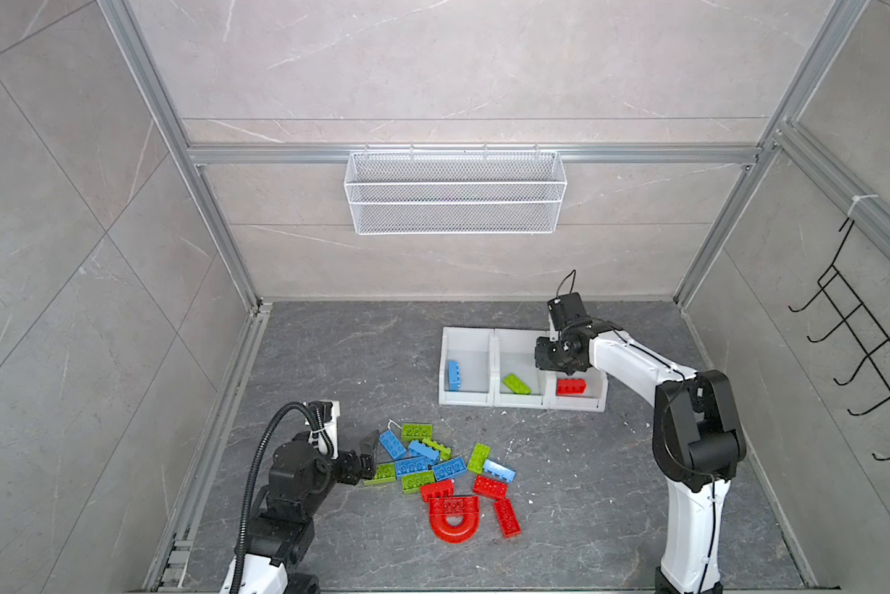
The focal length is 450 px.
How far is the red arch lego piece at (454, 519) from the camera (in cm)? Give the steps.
Opposite edges: (430, 519), (478, 519)
True size ≈ 9.1 cm
Size in the image = 478 − 430 = 48 px
Distance from the camera = focal length × true size ÷ size in the image = 450 × 9.1 ÷ 48 = 85.3 cm
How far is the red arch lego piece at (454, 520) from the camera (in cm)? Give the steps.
Opposite edges: (454, 496), (454, 543)
True size ≈ 8.3 cm
Size in the image = 543 − 496 = 47 px
Distance from the camera = focal length × true size ÷ size in the image = 450 × 8.3 ÷ 47 = 79.5 cm
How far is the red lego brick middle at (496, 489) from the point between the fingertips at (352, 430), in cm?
30.1
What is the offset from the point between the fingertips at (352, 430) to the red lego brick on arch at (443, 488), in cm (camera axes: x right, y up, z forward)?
16.6, -12.4, 5.1
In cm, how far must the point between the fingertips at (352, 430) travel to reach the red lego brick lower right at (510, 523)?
34.0
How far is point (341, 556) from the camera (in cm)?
82.2
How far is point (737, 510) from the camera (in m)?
0.874
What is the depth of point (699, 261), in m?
1.152
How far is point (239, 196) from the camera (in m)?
1.025
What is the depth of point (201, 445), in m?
1.015
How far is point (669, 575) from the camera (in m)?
0.659
